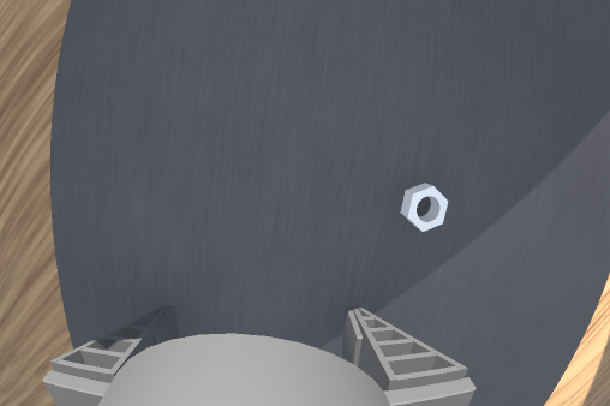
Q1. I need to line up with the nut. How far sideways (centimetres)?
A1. right: 7.1

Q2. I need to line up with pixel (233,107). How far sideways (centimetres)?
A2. left: 0.8

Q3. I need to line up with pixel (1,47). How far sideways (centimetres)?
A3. left: 13.5

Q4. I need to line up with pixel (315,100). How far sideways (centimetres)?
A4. right: 2.3

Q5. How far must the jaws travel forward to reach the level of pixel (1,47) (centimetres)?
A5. 0.8

